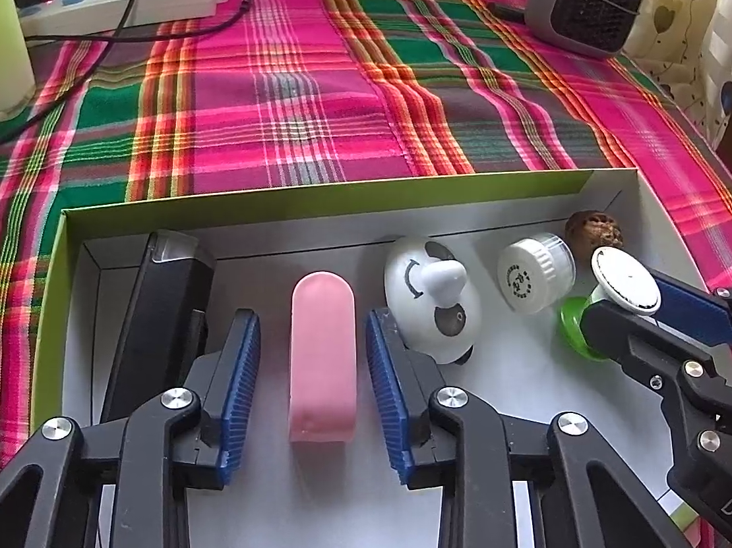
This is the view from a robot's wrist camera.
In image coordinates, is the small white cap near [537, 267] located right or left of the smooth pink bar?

right

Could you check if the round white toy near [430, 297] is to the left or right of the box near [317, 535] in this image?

right

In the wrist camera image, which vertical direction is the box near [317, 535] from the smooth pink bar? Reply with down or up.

down

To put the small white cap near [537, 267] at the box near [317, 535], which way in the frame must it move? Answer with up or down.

down

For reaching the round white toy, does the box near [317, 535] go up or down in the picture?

up

